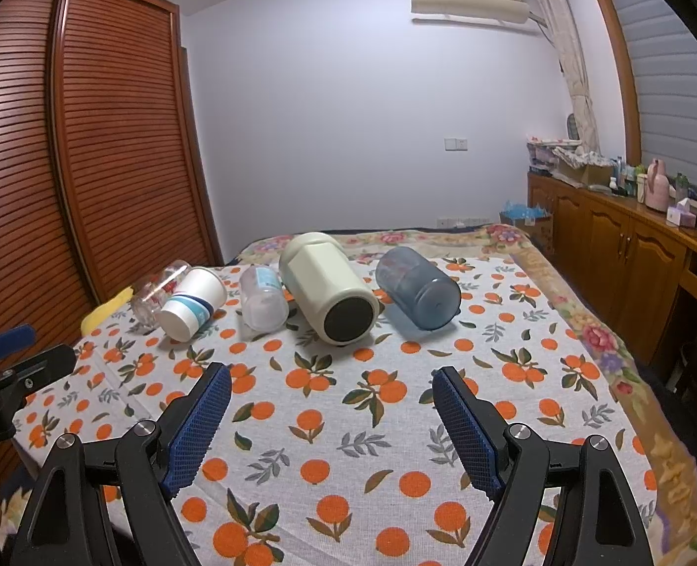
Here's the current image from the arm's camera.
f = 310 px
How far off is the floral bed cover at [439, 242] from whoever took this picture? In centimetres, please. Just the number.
133.4
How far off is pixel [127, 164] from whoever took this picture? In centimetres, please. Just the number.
81.6
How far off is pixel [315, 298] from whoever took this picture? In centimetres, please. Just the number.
29.4
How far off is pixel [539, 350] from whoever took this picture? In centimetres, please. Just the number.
26.5
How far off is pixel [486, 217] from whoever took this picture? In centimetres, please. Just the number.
217.7
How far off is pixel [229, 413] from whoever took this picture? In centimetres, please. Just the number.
23.3
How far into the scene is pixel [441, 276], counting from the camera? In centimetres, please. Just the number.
30.6
